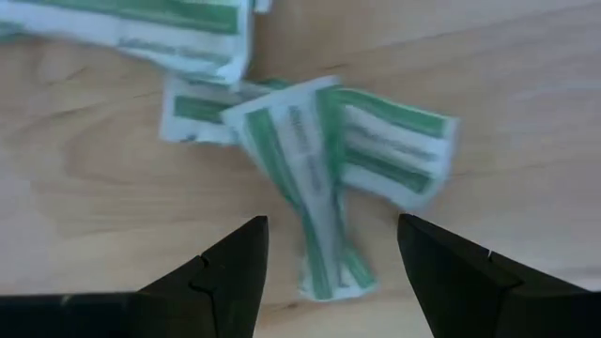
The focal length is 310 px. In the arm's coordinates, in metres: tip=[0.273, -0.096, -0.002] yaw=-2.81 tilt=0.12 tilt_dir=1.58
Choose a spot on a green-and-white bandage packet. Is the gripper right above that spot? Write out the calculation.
Green-and-white bandage packet: at (286, 125)
Going straight down, the gripper lands at: (331, 225)
Error right in the picture ≈ -0.014 m
Error up in the picture ≈ 0.039 m
Picture right, in the arm's axes = (cos(yaw), sin(yaw)) = (cos(-2.81), sin(-2.81)) = (-0.946, -0.326)
Picture up, in the arm's axes = (-sin(yaw), cos(yaw)) = (0.326, -0.946)
Move = error right * picture right + error up * picture up = -0.014 * (-0.946, -0.326) + 0.039 * (0.326, -0.946) = (0.026, -0.032) m
New position = tip + move = (0.273, -0.096) + (0.026, -0.032) = (0.299, -0.128) m
Length of the move = sqrt(0.026^2 + (-0.032)^2) = 0.041 m
Lined up (within 0.02 m)? 0.041 >= 0.02, so no
